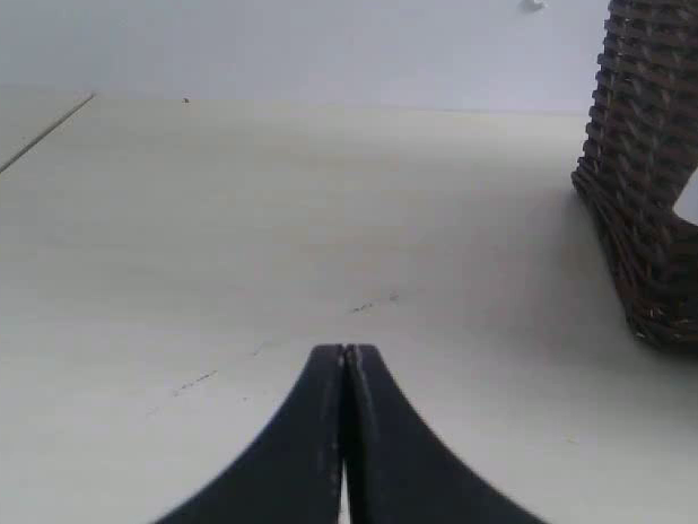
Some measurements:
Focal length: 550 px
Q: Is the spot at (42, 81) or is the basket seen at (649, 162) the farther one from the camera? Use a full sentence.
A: Depth comparison of the spot at (42, 81) and the basket seen at (649, 162): the farther is the spot at (42, 81).
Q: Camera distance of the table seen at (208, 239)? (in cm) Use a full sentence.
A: Along the camera's viewing axis, the table seen at (208, 239) is 44.6 centimeters out.
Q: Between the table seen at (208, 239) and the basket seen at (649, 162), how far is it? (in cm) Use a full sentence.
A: The straight-line distance between the basket seen at (649, 162) and the table seen at (208, 239) is 34.3 centimeters.
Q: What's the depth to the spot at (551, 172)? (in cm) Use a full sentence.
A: From the viewpoint of this photo, the spot at (551, 172) is 54.4 centimeters away.
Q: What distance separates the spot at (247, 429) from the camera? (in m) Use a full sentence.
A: The spot at (247, 429) lies at roughly 0.307 meters from the camera.
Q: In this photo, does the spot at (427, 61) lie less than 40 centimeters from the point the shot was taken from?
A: No.
